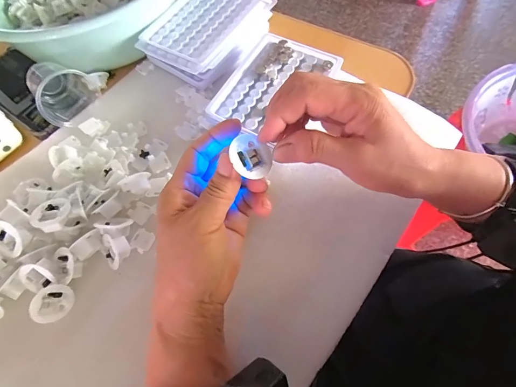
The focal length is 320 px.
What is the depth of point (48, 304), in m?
0.268
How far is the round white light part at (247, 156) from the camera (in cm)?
22.8
